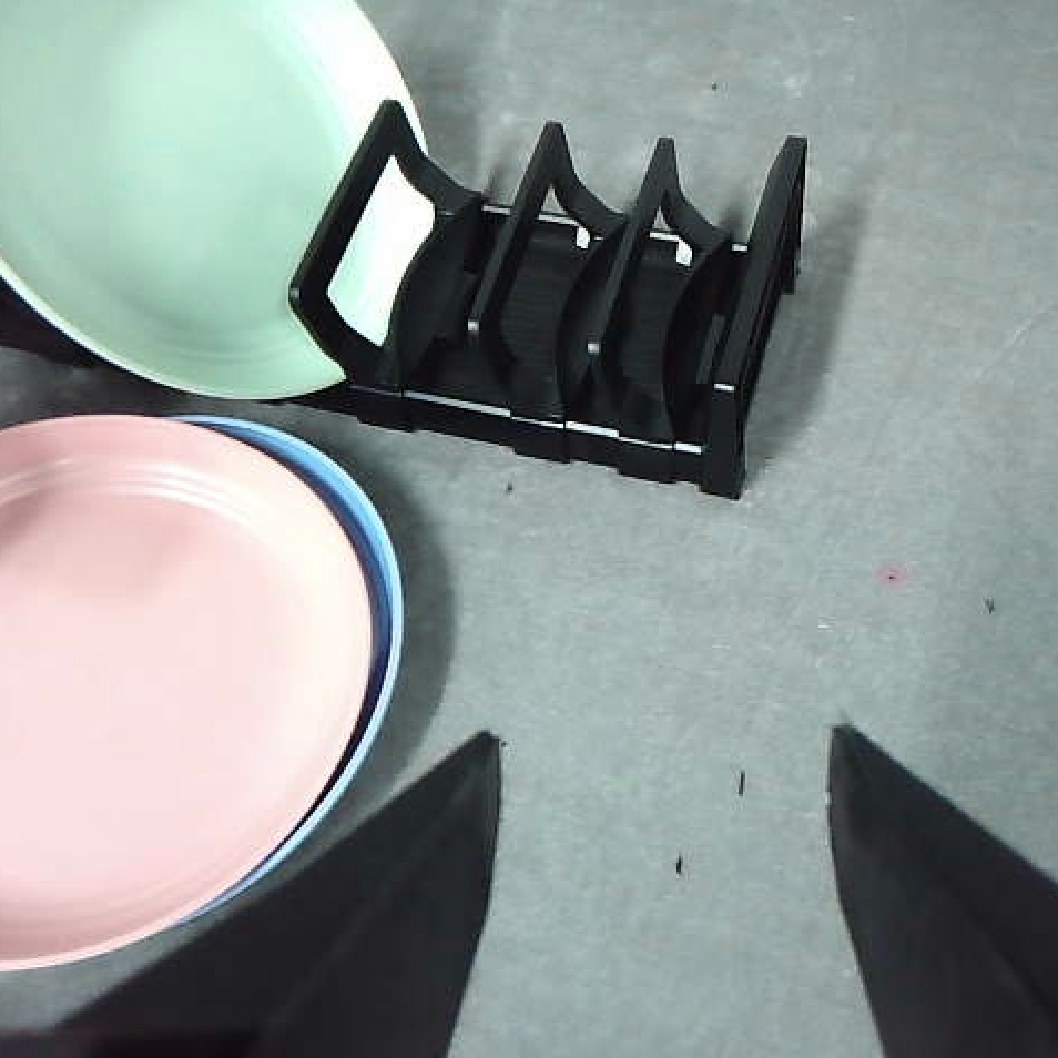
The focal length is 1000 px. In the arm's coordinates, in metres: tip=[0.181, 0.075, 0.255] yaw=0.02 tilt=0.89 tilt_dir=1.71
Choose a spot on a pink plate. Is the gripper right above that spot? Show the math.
Pink plate: pixel (156, 604)
Going straight down, the gripper lands at: (758, 966)
Error right in the image: about -0.230 m
Error up in the image: about 0.130 m
Image right, in the arm's axes = (cos(yaw), sin(yaw)) = (cos(0.02), sin(0.02)) = (1.000, 0.020)
Image up, in the arm's axes = (-sin(yaw), cos(yaw)) = (-0.020, 1.000)
Move = error right * image right + error up * image up = -0.230 * (1.000, 0.020) + 0.130 * (-0.020, 1.000) = (-0.233, 0.125) m
New position = tip + move = (0.181, 0.075) + (-0.233, 0.125) = (-0.052, 0.200) m
Length of the move = sqrt((-0.233)^2 + 0.125^2) = 0.264 m
Lined up (within 0.02 m)? 0.264 >= 0.02, so no
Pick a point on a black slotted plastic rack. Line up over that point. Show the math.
Black slotted plastic rack: pixel (604, 364)
Going straight down, the gripper lands at: (758, 966)
Error right in the image: about -0.043 m
Error up in the image: about 0.188 m
Image right, in the arm's axes = (cos(yaw), sin(yaw)) = (cos(0.02), sin(0.02)) = (1.000, 0.020)
Image up, in the arm's axes = (-sin(yaw), cos(yaw)) = (-0.020, 1.000)
Move = error right * image right + error up * image up = -0.043 * (1.000, 0.020) + 0.188 * (-0.020, 1.000) = (-0.047, 0.187) m
New position = tip + move = (0.181, 0.075) + (-0.047, 0.187) = (0.134, 0.262) m
Length of the move = sqrt((-0.047)^2 + 0.187^2) = 0.193 m
Lined up before the move (within 0.02 m)? 0.193 >= 0.02, so no
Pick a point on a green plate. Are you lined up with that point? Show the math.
Green plate: pixel (140, 158)
Going straight down, the gripper lands at: (758, 966)
Error right in the image: about -0.222 m
Error up in the image: about 0.275 m
Image right, in the arm's axes = (cos(yaw), sin(yaw)) = (cos(0.02), sin(0.02)) = (1.000, 0.020)
Image up, in the arm's axes = (-sin(yaw), cos(yaw)) = (-0.020, 1.000)
Move = error right * image right + error up * image up = -0.222 * (1.000, 0.020) + 0.275 * (-0.020, 1.000) = (-0.228, 0.271) m
New position = tip + move = (0.181, 0.075) + (-0.228, 0.271) = (-0.047, 0.346) m
Length of the move = sqrt((-0.228)^2 + 0.271^2) = 0.354 m
Lined up (within 0.02 m)? 0.354 >= 0.02, so no
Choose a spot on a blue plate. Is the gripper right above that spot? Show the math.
Blue plate: pixel (338, 491)
Going straight down, the gripper lands at: (758, 966)
Error right in the image: about -0.153 m
Error up in the image: about 0.164 m
Image right, in the arm's axes = (cos(yaw), sin(yaw)) = (cos(0.02), sin(0.02)) = (1.000, 0.020)
Image up, in the arm's axes = (-sin(yaw), cos(yaw)) = (-0.020, 1.000)
Move = error right * image right + error up * image up = -0.153 * (1.000, 0.020) + 0.164 * (-0.020, 1.000) = (-0.156, 0.161) m
New position = tip + move = (0.181, 0.075) + (-0.156, 0.161) = (0.025, 0.236) m
Length of the move = sqrt((-0.156)^2 + 0.161^2) = 0.224 m
Lined up (within 0.02 m)? 0.224 >= 0.02, so no
